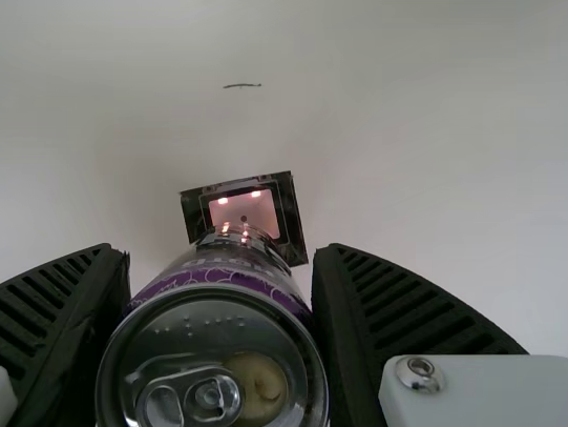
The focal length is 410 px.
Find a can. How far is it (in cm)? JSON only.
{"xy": [211, 383], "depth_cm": 9.3}
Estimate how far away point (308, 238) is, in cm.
25.7
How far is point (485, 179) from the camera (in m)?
0.255
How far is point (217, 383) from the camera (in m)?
0.092
